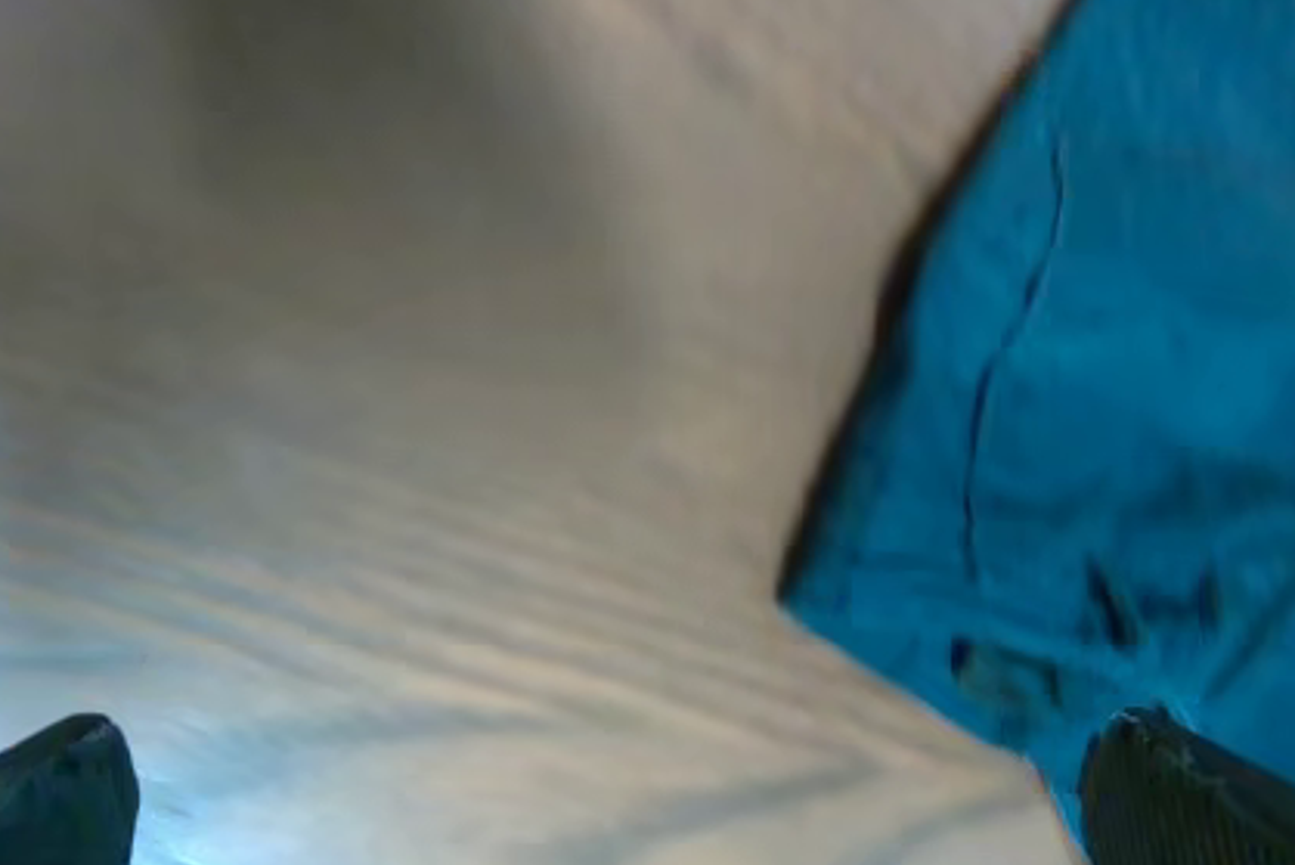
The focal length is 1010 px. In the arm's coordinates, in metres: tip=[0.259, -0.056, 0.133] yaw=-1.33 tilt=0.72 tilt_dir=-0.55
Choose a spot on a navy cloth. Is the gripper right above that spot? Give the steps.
Navy cloth: pixel (1206, 497)
Where the gripper would land: (249, 574)
Gap right in the picture ≈ 0.350 m
Gap up in the picture ≈ 0.010 m
Picture right, in the arm's axes = (cos(yaw), sin(yaw)) = (cos(-1.33), sin(-1.33)) = (0.238, -0.971)
Picture up, in the arm's axes = (-sin(yaw), cos(yaw)) = (0.971, 0.238)
Move = gap right * picture right + gap up * picture up = 0.350 * (0.238, -0.971) + 0.010 * (0.971, 0.238) = (0.093, -0.337) m
Goal = tip + move = (0.259, -0.056) + (0.093, -0.337) = (0.352, -0.393) m
Length of the move = sqrt(0.093^2 + (-0.337)^2) = 0.350 m
Lined up (within 0.02 m)? 0.350 >= 0.02, so no
